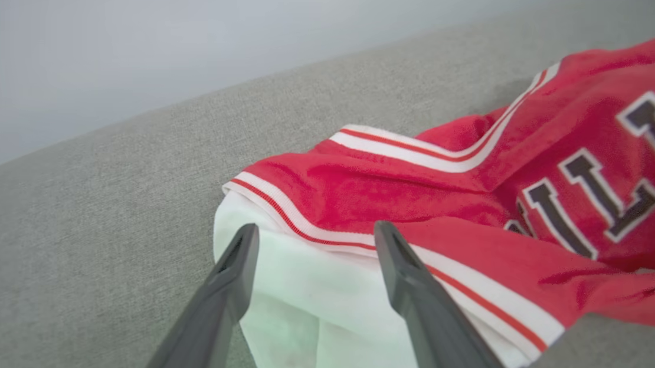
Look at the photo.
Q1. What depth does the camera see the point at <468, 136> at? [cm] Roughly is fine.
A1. 22

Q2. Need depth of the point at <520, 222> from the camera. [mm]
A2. 181

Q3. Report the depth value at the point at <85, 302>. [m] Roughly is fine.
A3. 0.17

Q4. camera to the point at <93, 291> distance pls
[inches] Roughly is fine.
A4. 7

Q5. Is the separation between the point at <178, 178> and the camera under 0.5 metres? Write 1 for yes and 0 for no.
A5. 1

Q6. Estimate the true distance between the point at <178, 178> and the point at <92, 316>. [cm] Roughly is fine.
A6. 10

